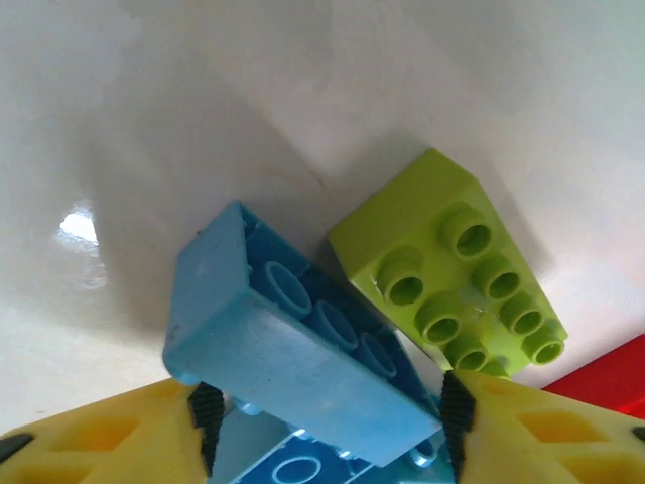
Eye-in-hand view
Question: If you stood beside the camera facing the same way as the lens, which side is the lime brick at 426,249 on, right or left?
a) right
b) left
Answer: a

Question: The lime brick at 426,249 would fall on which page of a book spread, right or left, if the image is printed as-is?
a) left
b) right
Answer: b

